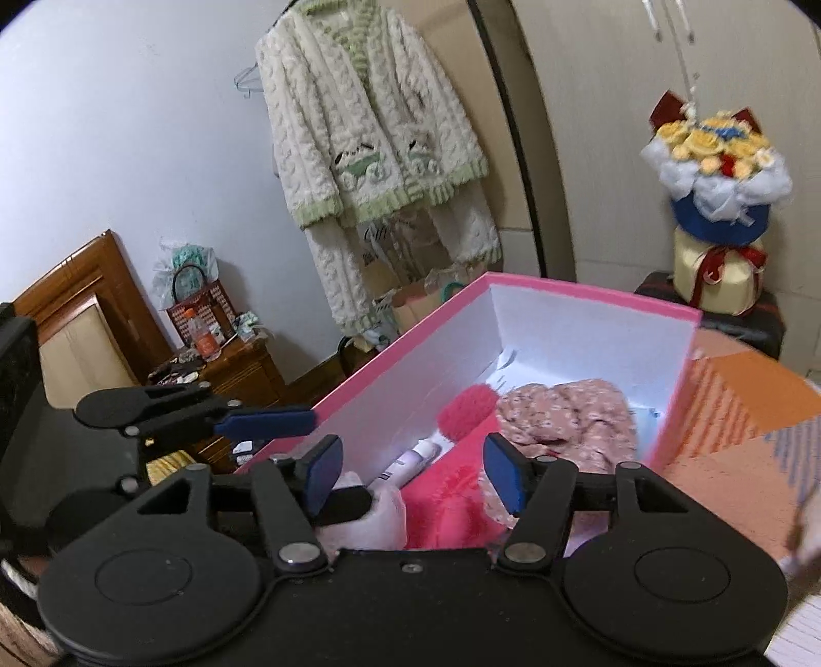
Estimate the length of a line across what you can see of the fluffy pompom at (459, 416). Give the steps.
Actual size ≈ 5.9 cm
Edges: (441, 434), (492, 388)
Size in the image = √((492 - 441)² + (434 - 388)²) = 69 px
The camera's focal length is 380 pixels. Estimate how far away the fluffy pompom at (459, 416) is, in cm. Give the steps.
Depth = focal length · actual size / size in the image = 380 · 5.9 / 69 = 32.5 cm
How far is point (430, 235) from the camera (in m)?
1.33
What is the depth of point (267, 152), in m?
1.24
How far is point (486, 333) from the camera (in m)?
0.37
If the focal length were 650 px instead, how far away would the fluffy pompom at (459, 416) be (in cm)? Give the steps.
Depth = focal length · actual size / size in the image = 650 · 5.9 / 69 = 55.6 cm
